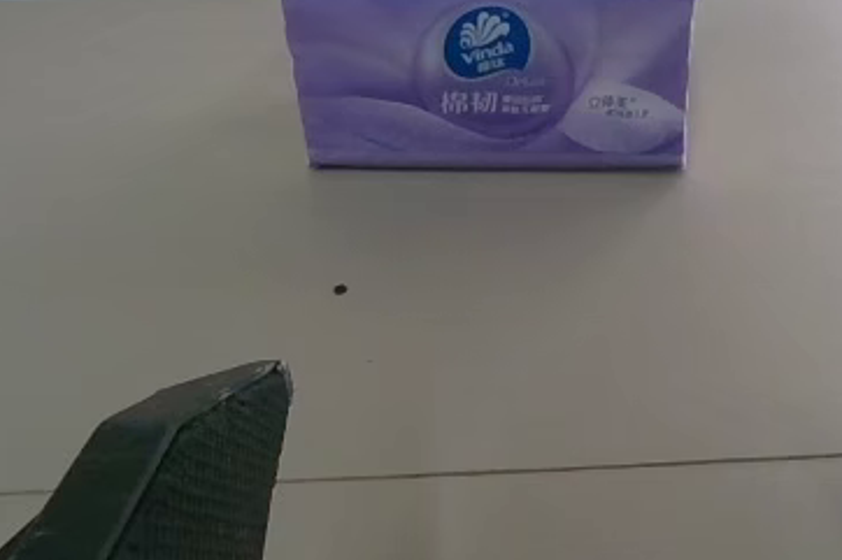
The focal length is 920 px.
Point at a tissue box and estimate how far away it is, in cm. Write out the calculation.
Location: (489, 54)
Opposite edges: (289, 39), (689, 39)
Size in the image = 689 - 289 = 400 px
Actual size ≈ 11.3 cm
Depth = focal length * actual size / size in the image = 920 * 11.3 / 400 = 26.0 cm
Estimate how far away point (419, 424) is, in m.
0.19
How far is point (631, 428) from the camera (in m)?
0.18
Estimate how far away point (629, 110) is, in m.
0.27
